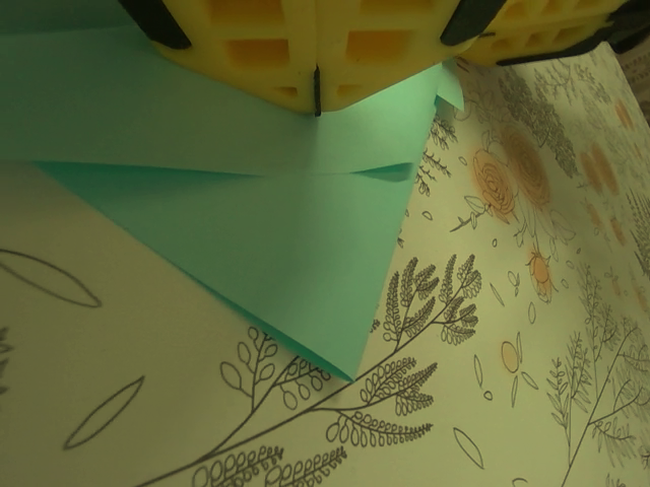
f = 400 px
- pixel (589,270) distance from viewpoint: 7.3 in
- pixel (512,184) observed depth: 6.2 in
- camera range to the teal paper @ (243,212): 2.8 in
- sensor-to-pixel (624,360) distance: 7.0 in
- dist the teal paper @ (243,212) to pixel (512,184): 5.0 in
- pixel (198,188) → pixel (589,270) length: 7.5 in
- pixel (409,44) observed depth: 2.5 in
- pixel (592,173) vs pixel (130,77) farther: pixel (592,173)
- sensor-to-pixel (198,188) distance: 2.7 in
